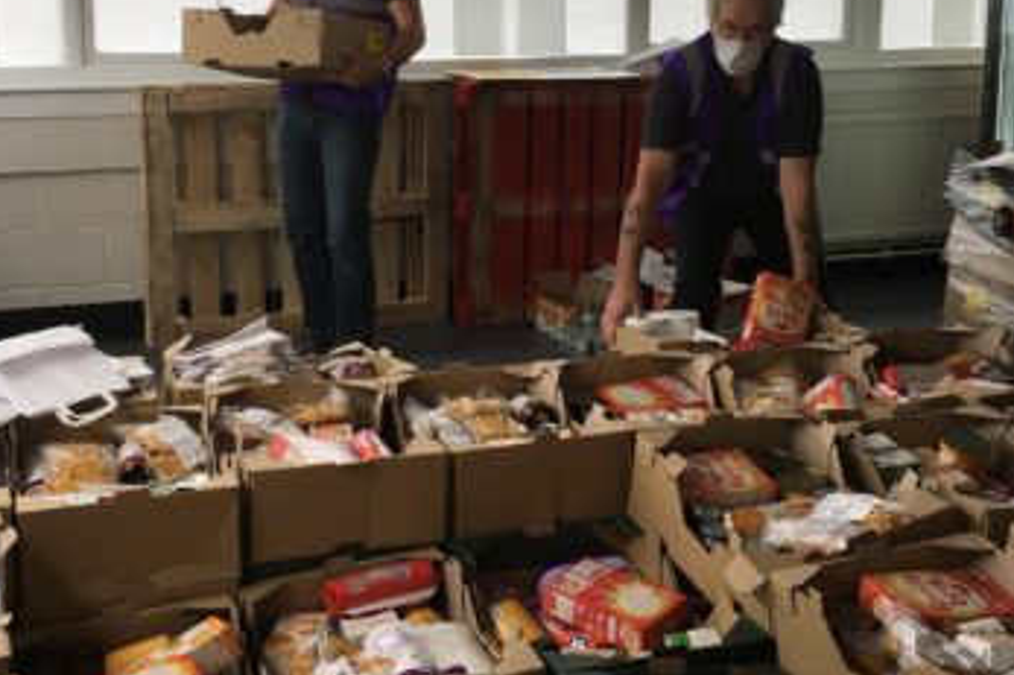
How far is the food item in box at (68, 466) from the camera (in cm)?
245.7
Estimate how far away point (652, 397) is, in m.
2.79
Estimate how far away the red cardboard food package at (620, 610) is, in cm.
221.1
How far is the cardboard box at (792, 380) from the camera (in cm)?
292.6
